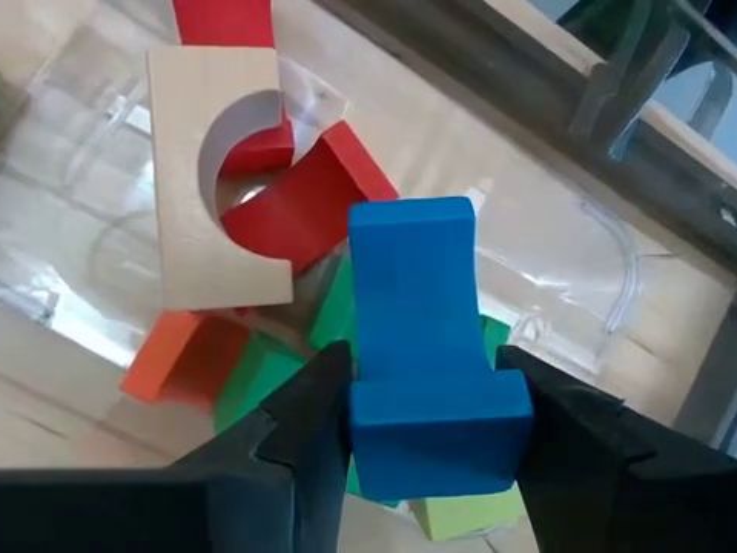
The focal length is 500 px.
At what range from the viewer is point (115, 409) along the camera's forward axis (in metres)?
0.17

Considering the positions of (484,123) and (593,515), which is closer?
(593,515)

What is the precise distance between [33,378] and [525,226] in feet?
0.61

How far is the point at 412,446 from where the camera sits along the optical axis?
0.08 m

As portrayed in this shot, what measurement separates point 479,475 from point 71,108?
6.72 inches

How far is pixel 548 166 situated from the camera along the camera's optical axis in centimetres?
20.0

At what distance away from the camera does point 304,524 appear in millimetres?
65

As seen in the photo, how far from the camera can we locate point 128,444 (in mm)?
171

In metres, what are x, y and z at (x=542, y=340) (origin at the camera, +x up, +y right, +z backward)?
(-0.026, 0.070, -0.199)

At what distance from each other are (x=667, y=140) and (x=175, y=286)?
184mm

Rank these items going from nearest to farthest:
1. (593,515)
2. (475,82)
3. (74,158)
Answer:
(593,515) → (74,158) → (475,82)

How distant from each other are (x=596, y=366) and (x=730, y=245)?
0.08 metres

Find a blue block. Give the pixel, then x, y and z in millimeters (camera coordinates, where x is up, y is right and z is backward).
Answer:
(416, 346), at (-13, 9, -93)

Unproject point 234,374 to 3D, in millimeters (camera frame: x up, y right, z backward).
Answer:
(-30, -41, -152)

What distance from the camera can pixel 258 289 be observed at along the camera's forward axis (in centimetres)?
13.3

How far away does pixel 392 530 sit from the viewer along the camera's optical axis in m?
0.19

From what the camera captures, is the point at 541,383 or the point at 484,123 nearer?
the point at 541,383

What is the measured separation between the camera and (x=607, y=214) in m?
0.20
